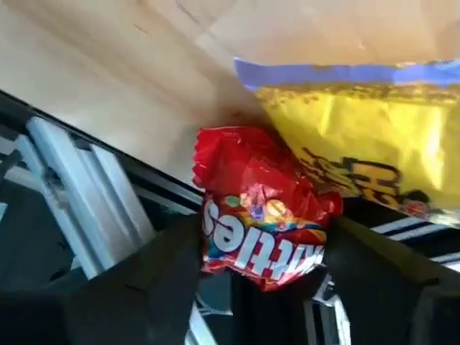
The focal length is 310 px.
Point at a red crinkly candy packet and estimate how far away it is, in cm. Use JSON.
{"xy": [266, 212], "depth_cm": 9.1}
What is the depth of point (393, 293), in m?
0.066
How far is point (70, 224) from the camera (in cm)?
10.1
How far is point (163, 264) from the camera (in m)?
0.068
